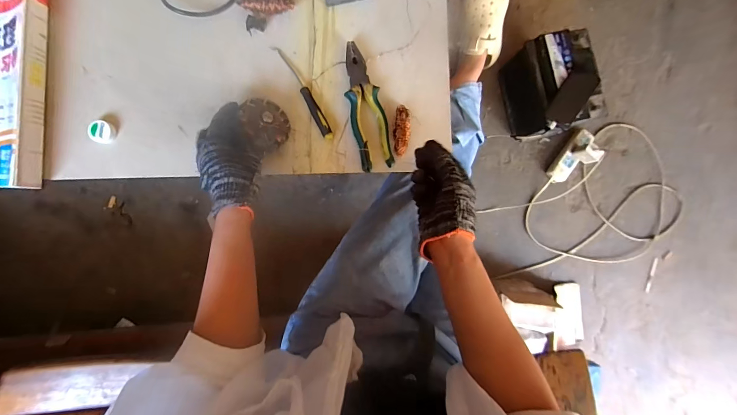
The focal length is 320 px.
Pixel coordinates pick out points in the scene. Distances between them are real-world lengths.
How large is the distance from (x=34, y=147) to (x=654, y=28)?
5.046 feet

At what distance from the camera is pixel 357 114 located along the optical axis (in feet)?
1.611

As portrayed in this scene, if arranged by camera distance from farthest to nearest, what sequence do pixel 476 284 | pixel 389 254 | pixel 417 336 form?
pixel 389 254 → pixel 417 336 → pixel 476 284

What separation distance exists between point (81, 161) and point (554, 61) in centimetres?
97.7

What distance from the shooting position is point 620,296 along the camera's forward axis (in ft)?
3.185

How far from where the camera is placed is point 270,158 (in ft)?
1.595

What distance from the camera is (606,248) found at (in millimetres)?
962

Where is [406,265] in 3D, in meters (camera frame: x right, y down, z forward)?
(0.064, 0.098, 0.545)

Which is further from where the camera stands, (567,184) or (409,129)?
(567,184)

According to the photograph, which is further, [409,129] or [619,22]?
[619,22]

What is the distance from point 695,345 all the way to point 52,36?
5.522 ft

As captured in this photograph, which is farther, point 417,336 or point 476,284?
point 417,336

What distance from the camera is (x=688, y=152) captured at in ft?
3.361

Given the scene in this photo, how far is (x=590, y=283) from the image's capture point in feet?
3.168

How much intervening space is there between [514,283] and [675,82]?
0.828 m

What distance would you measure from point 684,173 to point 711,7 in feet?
1.740

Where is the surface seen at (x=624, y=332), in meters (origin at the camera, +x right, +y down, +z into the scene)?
(0.766, 0.375, 0.968)

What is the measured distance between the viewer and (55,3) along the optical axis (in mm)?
469

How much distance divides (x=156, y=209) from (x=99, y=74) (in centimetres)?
50.9

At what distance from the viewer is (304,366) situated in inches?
15.85

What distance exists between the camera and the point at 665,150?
1.031 metres

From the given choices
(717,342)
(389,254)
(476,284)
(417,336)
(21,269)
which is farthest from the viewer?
(717,342)

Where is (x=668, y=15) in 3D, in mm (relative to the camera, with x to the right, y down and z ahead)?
(944, -602, 1017)
